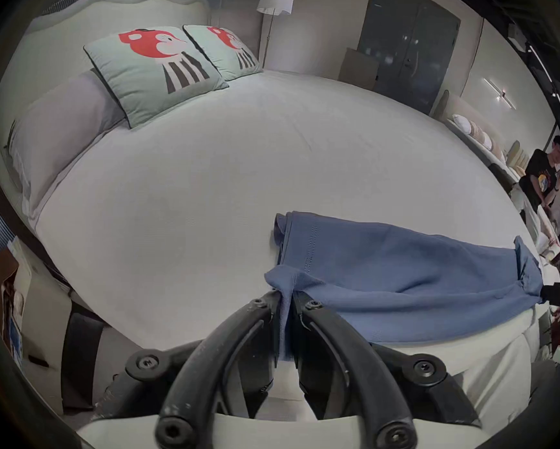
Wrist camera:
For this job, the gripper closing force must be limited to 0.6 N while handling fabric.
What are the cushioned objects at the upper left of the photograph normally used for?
Resting the head
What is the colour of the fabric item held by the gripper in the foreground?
The fabric item is blue.
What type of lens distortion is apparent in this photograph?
Wide-angle, fisheye-like distortion
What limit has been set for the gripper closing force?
0.6 N
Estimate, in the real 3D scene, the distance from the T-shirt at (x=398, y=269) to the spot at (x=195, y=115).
47.9 cm
